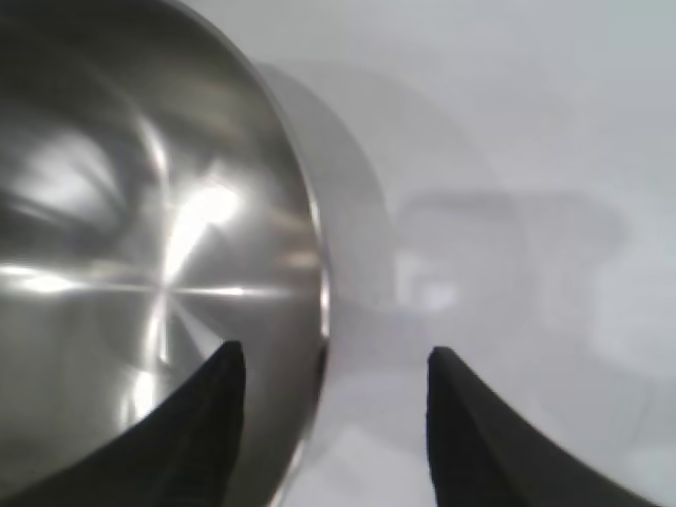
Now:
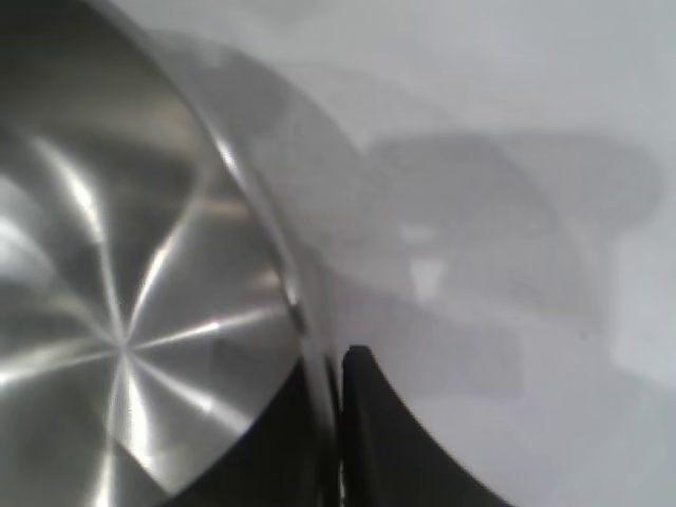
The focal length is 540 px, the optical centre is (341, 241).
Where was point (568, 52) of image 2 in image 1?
[382, 104]
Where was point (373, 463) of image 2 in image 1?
on the gripper
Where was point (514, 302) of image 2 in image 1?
[357, 281]
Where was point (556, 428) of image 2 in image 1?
[389, 369]
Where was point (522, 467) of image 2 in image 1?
[368, 401]
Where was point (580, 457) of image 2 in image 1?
[406, 389]
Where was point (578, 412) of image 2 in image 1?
[403, 356]
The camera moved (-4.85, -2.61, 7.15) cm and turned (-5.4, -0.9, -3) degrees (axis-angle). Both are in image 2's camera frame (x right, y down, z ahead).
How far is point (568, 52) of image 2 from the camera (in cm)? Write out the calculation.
In image 1: (382, 104)
Lens distortion: small
With the camera's turn undone = (382, 104) rotated by (5.4, 0.9, 3) degrees = (401, 51)
Disparity in x = 401 − 568 = -167 px
Pixels from centre = 401 − 341 = 60 px
Depth = (focal length × move right − pixels from centre × move ahead) / disparity = (540 × (-4.85) − 60 × 7.15) / (-167) = (-2619 − 429) / (-167) = -3048 / (-167) = 18.3 cm
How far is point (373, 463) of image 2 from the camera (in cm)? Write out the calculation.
In image 1: it moves with the camera, so can't triangulate
Depth ≈ 7.7 cm
